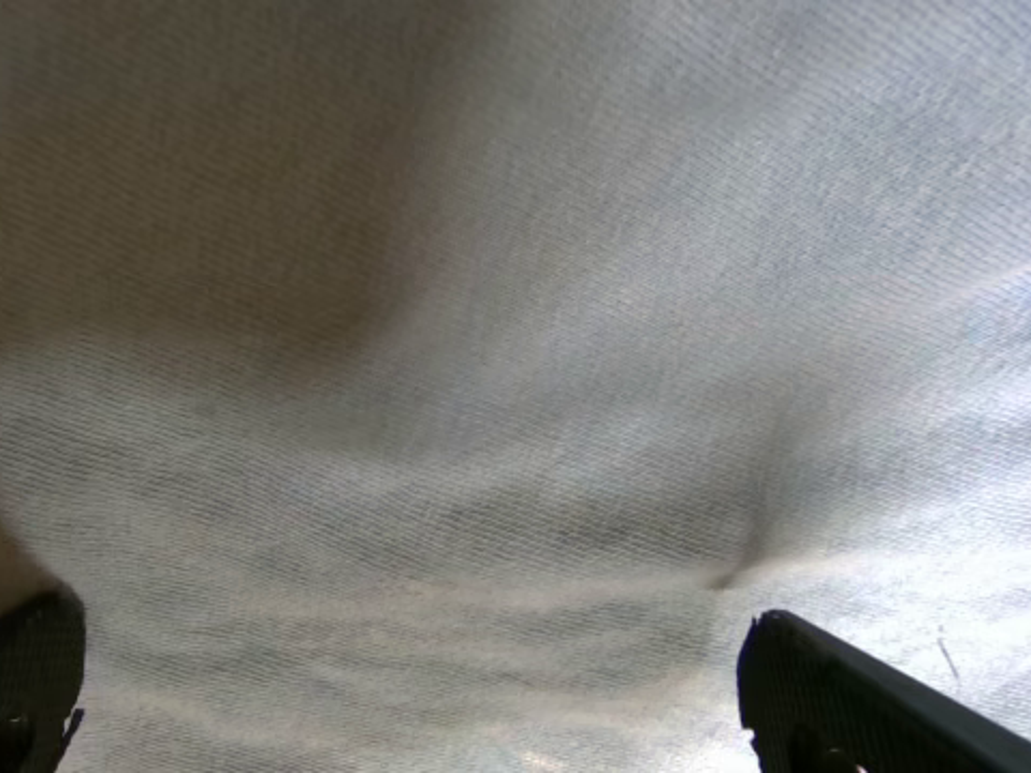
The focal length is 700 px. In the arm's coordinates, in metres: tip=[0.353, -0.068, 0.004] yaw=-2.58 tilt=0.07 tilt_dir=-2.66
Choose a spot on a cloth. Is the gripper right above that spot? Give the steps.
Cloth: at (465, 340)
Going straight down, the gripper lands at: (406, 598)
Gap right in the picture ~ 0.006 m
Gap up in the picture ~ 0.041 m
Picture right, in the arm's axes = (cos(yaw), sin(yaw)) = (cos(-2.58), sin(-2.58)) = (-0.846, -0.533)
Picture up, in the arm's axes = (-sin(yaw), cos(yaw)) = (0.533, -0.846)
Move = gap right * picture right + gap up * picture up = 0.006 * (-0.846, -0.533) + 0.041 * (0.533, -0.846) = (0.017, -0.038) m
Goal = tip + move = (0.353, -0.068) + (0.017, -0.038) = (0.370, -0.106) m
Length of the move = sqrt(0.017**2 + (-0.038)**2) = 0.042 m
Lined up (within 0.02 m)? 0.042 >= 0.02, so no
